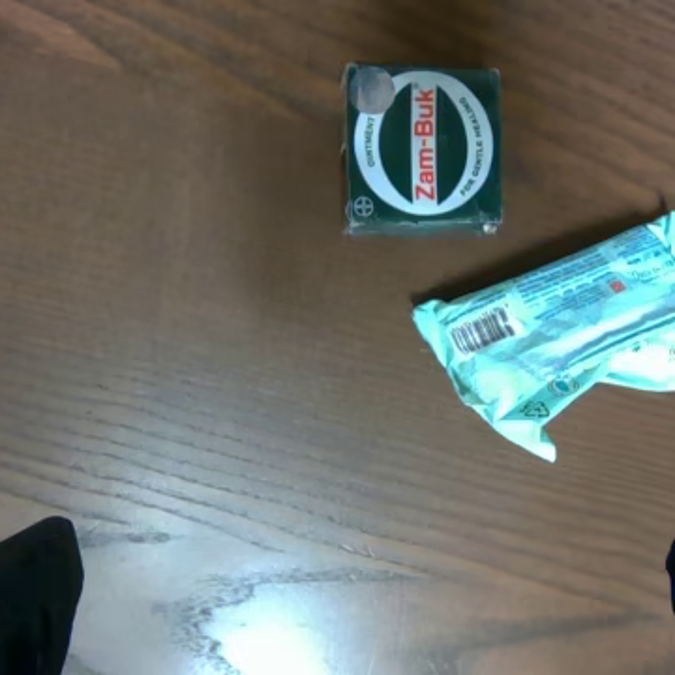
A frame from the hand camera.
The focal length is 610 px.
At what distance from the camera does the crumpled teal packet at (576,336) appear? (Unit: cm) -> 23.9 cm
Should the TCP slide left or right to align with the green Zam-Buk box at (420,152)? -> right
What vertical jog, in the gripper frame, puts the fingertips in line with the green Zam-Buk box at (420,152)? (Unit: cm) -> 3.3 cm up
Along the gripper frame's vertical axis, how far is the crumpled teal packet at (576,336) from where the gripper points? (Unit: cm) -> 3.2 cm down
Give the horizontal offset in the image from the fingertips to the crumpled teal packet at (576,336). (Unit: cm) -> 8.0 cm to the right
